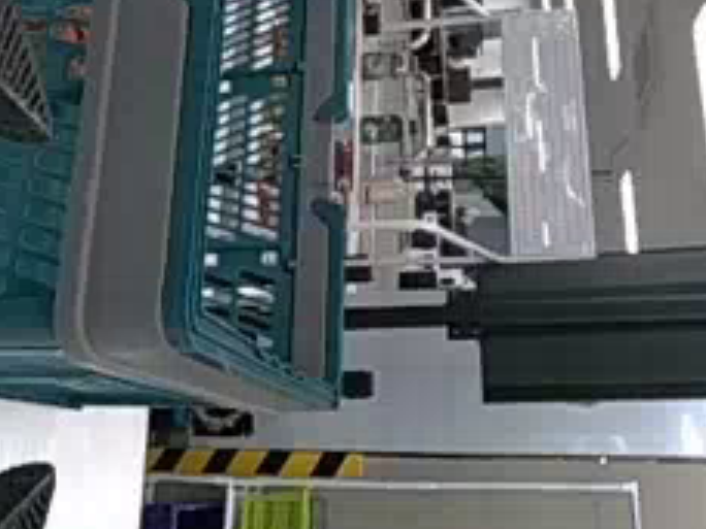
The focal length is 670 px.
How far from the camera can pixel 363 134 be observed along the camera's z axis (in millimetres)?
1592

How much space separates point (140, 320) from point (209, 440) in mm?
2173

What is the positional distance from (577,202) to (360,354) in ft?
3.055

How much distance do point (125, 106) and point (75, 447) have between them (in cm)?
41.2

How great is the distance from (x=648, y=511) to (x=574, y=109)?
117.5 centimetres

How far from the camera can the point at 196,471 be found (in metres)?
2.205

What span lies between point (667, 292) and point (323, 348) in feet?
3.652

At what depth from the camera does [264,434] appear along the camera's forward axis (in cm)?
230.4

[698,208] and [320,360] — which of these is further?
[698,208]

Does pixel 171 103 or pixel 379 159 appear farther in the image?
pixel 379 159

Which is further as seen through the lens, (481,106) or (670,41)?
(481,106)

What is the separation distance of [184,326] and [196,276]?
0.86 inches

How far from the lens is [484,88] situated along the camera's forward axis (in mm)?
9066

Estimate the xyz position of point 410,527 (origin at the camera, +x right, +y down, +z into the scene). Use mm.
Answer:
(178, 828, 2082)

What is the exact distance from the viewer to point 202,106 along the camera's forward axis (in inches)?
11.30

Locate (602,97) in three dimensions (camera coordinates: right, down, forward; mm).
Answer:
(2333, -1567, 6538)

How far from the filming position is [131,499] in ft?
2.244

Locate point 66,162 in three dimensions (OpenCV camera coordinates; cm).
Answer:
(-13.4, -4.8, 30.9)

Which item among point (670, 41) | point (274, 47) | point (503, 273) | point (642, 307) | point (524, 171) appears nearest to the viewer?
point (274, 47)

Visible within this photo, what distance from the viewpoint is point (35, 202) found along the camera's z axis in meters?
0.304

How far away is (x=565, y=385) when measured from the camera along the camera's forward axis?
4.958ft

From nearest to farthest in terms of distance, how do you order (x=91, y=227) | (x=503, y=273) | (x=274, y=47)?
(x=91, y=227), (x=274, y=47), (x=503, y=273)

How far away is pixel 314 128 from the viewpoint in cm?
60.8
